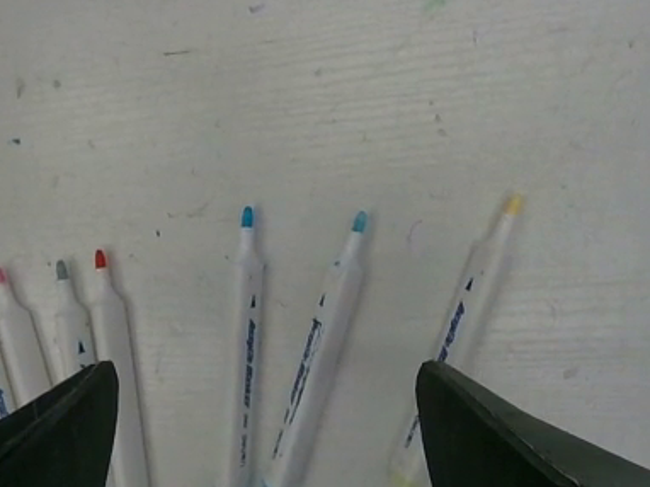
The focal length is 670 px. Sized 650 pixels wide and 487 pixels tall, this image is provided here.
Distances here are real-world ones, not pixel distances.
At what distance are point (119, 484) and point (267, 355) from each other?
76 millimetres

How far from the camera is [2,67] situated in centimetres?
24.7

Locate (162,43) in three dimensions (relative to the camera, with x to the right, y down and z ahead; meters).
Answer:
(-0.059, -0.073, 0.242)

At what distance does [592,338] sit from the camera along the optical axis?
0.240 metres

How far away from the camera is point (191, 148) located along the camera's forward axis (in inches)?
9.63

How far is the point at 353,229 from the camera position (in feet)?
0.788

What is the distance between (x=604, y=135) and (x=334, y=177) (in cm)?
9.2

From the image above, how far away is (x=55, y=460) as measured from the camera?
0.327ft

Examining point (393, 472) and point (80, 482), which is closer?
point (80, 482)

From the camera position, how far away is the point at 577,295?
23.9cm

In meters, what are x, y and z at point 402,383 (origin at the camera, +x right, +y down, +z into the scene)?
(0.028, 0.051, 0.246)

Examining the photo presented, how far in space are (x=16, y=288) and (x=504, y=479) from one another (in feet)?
0.712

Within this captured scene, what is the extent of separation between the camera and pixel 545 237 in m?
0.238

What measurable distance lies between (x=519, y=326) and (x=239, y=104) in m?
0.127

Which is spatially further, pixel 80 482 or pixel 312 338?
pixel 312 338

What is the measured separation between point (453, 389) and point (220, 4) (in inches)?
6.83

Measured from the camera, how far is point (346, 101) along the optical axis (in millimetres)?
240

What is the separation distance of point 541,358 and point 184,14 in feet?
0.582

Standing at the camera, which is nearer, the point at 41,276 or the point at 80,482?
the point at 80,482

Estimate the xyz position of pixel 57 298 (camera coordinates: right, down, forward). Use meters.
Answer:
(-0.104, 0.021, 0.253)

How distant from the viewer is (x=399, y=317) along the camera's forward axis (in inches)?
9.62
